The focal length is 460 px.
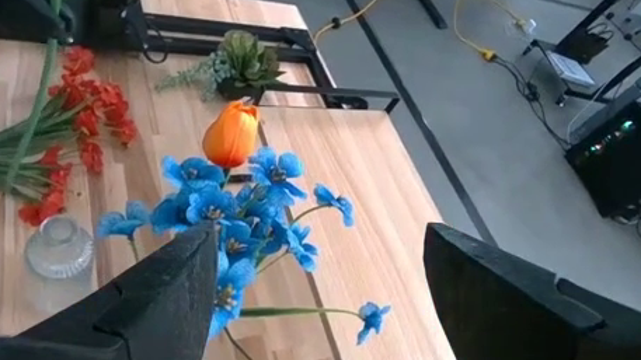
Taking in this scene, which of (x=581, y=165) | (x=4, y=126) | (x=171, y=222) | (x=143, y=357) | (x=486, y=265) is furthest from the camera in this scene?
(x=581, y=165)

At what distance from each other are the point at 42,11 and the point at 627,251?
299.1 cm

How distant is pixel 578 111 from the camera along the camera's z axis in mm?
3339

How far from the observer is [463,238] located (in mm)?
96

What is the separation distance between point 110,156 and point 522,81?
323.0 centimetres

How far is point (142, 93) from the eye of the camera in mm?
657

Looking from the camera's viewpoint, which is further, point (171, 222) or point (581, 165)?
point (581, 165)

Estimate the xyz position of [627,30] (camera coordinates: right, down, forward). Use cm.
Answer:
(313.3, -154.2, 479.9)

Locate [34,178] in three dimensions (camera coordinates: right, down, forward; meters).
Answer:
(-0.332, -0.001, 0.502)

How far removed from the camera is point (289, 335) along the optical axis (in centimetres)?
55.1

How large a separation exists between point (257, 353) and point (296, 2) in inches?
98.02

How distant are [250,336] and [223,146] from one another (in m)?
0.322

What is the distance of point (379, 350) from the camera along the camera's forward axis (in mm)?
421

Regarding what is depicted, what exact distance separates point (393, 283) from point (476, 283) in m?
0.397

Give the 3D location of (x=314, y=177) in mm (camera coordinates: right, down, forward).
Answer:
(-7, -4, 507)

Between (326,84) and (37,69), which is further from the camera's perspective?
(326,84)

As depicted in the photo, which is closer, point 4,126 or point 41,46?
point 4,126

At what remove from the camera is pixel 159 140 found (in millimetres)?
622

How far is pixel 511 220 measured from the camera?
231.9 cm

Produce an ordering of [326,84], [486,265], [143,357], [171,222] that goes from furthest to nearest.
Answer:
[326,84], [171,222], [486,265], [143,357]

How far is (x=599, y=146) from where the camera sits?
8.976 ft

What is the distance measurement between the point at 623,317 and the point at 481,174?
2.496 metres

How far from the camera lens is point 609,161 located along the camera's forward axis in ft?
8.776
